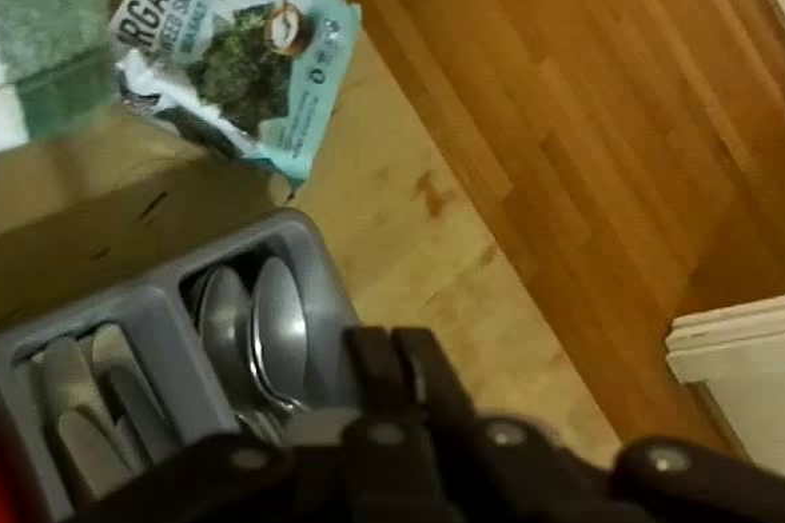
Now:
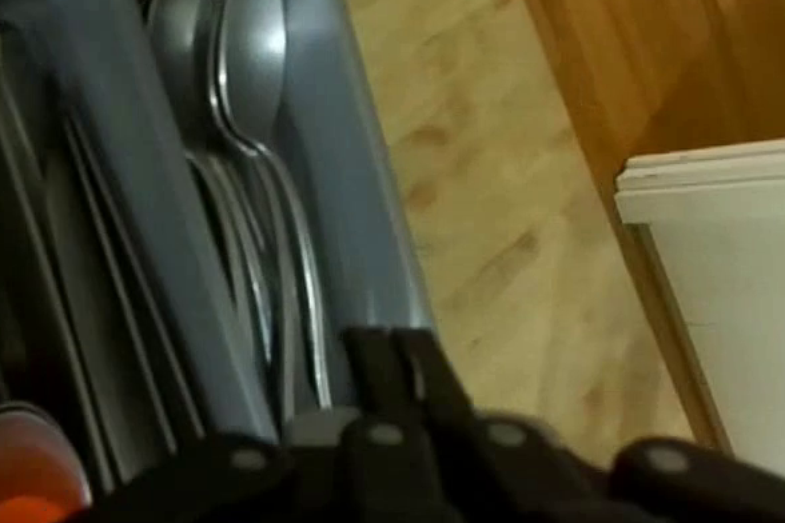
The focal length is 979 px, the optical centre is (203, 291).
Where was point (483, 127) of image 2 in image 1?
[481, 358]
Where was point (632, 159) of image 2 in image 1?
[677, 319]
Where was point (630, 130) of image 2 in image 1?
[670, 292]
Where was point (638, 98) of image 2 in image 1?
[673, 261]
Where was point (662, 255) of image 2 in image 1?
[725, 410]
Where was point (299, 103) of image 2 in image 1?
[322, 365]
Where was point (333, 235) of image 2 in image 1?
hidden
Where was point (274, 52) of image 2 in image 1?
[297, 332]
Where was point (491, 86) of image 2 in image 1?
[483, 324]
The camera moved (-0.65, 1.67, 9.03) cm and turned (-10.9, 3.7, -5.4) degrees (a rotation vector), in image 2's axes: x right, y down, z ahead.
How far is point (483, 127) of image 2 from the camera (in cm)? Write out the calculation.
In image 1: (481, 358)
Lens distortion: small
With the camera's turn undone = (481, 358) rotated by (10.9, -3.7, 5.4) degrees = (416, 194)
Parallax in x = 416 - 483 = -67 px
Pixels from centre = 416 - 203 = 213 px
Depth = (focal length * move right - pixels from centre * move ahead) / parallax = (979 * (-0.65) - 213 * 9.03) / (-67) = (-636.35 - 1923.39) / (-67) = -2559.74 / (-67) = 38.2 cm
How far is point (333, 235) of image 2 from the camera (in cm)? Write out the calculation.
In image 1: hidden, so can't triangulate
Depth ≈ 29.7 cm
